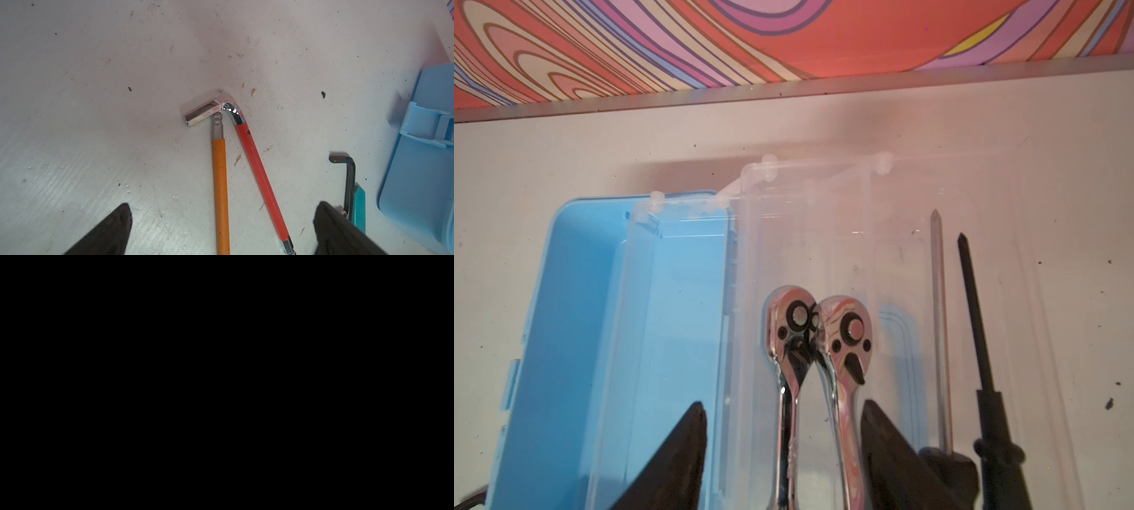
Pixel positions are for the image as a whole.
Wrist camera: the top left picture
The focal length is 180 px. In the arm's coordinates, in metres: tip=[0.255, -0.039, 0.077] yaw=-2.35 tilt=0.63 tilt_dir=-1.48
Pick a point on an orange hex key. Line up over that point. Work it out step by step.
Orange hex key: at (220, 190)
Going straight down, the gripper lands at: (185, 174)
Offset right in the picture ≈ 0.029 m
Offset up in the picture ≈ -0.015 m
Picture right, in the arm's axes = (cos(yaw), sin(yaw)) = (cos(-2.35), sin(-2.35)) = (-0.703, -0.711)
Picture up, in the arm's axes = (-sin(yaw), cos(yaw)) = (0.711, -0.703)
Move = offset right × picture right + offset up × picture up = 0.029 × (-0.703, -0.711) + (-0.015) × (0.711, -0.703) = (-0.031, -0.010) m
Goal = tip + move = (0.255, -0.039) + (-0.031, -0.010) = (0.224, -0.049) m
Distance to move = √((-0.031)² + (-0.010)²) = 0.033 m
Lined up before moving (within 0.02 m)? 0.033 ≥ 0.02, so no
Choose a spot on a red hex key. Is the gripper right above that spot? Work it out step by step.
Red hex key: at (261, 176)
Going straight down, the gripper lands at: (185, 174)
Offset right in the picture ≈ 0.071 m
Offset up in the picture ≈ -0.008 m
Picture right, in the arm's axes = (cos(yaw), sin(yaw)) = (cos(-2.35), sin(-2.35)) = (-0.703, -0.711)
Picture up, in the arm's axes = (-sin(yaw), cos(yaw)) = (0.711, -0.703)
Move = offset right × picture right + offset up × picture up = 0.071 × (-0.703, -0.711) + (-0.008) × (0.711, -0.703) = (-0.056, -0.045) m
Goal = tip + move = (0.255, -0.039) + (-0.056, -0.045) = (0.199, -0.084) m
Distance to move = √((-0.056)² + (-0.045)²) = 0.072 m
Lined up (within 0.02 m)? 0.072 ≥ 0.02, so no
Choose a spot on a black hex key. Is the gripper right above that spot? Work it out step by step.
Black hex key: at (350, 181)
Going straight down, the gripper lands at: (185, 174)
Offset right in the picture ≈ 0.215 m
Offset up in the picture ≈ -0.037 m
Picture right, in the arm's axes = (cos(yaw), sin(yaw)) = (cos(-2.35), sin(-2.35)) = (-0.703, -0.711)
Picture up, in the arm's axes = (-sin(yaw), cos(yaw)) = (0.711, -0.703)
Move = offset right × picture right + offset up × picture up = 0.215 × (-0.703, -0.711) + (-0.037) × (0.711, -0.703) = (-0.177, -0.127) m
Goal = tip + move = (0.255, -0.039) + (-0.177, -0.127) = (0.078, -0.166) m
Distance to move = √((-0.177)² + (-0.127)²) = 0.218 m
Lined up (within 0.02 m)? 0.218 ≥ 0.02, so no
